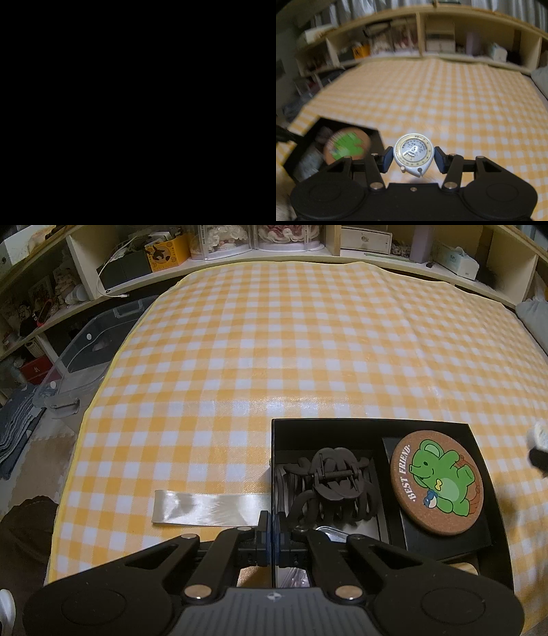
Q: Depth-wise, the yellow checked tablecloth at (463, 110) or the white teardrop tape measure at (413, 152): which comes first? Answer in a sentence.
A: Between the yellow checked tablecloth at (463, 110) and the white teardrop tape measure at (413, 152), the lens is nearest to the white teardrop tape measure.
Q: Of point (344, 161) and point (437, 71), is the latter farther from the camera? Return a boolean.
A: true
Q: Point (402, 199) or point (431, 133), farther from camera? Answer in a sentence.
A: When point (402, 199) and point (431, 133) are compared by camera distance, the farther is point (431, 133).
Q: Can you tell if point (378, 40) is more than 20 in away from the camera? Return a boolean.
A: true
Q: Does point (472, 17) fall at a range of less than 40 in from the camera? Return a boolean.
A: true
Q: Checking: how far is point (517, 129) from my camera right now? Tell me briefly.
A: From the lens, point (517, 129) is about 10.4 in away.
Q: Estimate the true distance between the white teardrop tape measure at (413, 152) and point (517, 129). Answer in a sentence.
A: Measured point to point, the white teardrop tape measure at (413, 152) and point (517, 129) are 12.6 in apart.
